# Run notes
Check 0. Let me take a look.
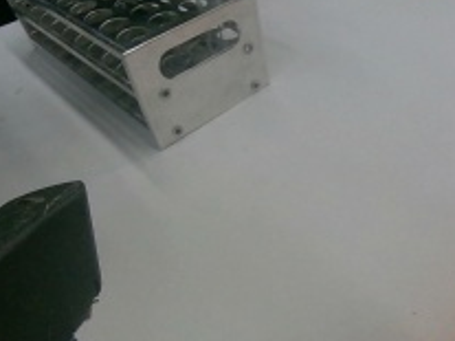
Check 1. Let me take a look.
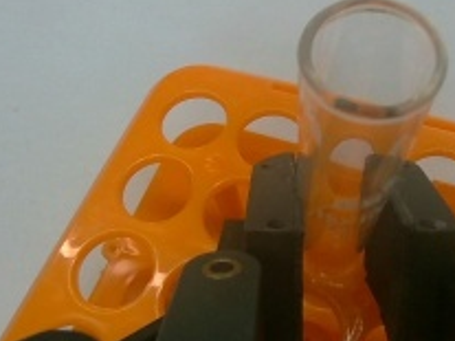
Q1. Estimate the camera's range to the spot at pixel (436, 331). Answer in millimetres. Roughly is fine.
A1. 75mm

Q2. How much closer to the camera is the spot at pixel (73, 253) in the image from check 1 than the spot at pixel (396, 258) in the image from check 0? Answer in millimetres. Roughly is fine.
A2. 112mm

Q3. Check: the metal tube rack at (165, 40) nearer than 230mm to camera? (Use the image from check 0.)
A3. No

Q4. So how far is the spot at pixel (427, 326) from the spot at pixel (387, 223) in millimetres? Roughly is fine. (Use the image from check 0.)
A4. 63mm

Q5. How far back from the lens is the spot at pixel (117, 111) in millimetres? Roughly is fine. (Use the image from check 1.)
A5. 205mm

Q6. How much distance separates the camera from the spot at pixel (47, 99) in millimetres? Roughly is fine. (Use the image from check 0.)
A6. 422mm

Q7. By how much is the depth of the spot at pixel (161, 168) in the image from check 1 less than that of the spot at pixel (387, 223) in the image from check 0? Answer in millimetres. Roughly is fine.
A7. 119mm

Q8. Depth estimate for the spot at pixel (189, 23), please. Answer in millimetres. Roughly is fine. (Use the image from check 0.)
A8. 312mm

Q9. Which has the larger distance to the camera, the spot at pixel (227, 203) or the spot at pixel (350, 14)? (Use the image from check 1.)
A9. The spot at pixel (227, 203)

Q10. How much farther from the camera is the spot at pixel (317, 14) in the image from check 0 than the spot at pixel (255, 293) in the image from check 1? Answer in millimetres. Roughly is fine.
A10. 376mm

